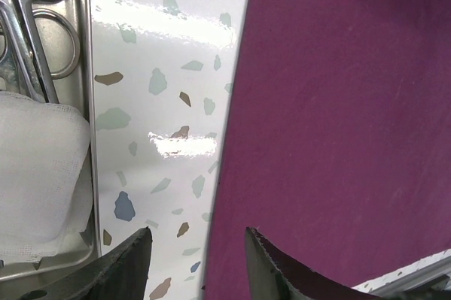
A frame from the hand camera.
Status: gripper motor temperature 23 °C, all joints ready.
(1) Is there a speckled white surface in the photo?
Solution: Yes, there is.
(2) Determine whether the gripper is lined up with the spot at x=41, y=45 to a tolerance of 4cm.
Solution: No
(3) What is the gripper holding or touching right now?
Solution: The gripper doesn't appear to be holding anything.
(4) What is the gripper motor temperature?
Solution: 23 °C
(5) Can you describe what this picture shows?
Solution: A wrist or gripper camera looks down at a white surface with coloured flecks, with a metal tray holding white fabric and a metal tool on the left, a plain purple area on the right, and dark gripper fingers at the bottom.
